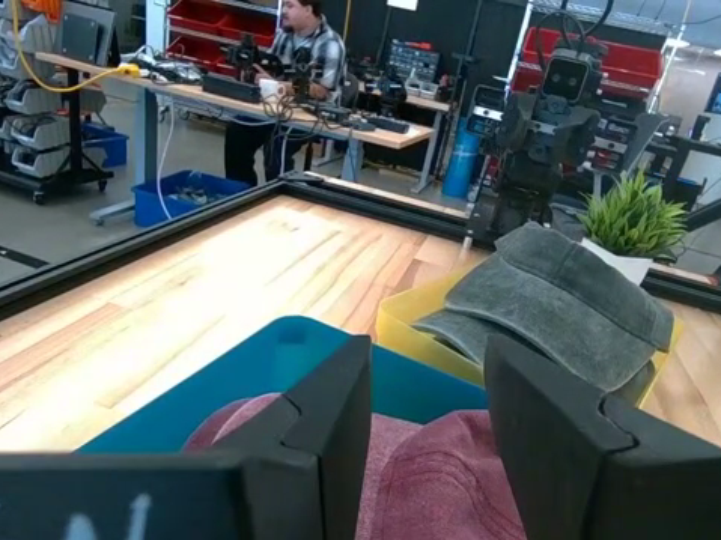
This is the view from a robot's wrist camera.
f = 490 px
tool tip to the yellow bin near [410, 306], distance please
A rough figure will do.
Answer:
Estimated at 30 cm.
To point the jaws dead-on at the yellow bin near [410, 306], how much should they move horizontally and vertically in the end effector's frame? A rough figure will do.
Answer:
Move the gripper 1 cm to the right and 11 cm down.
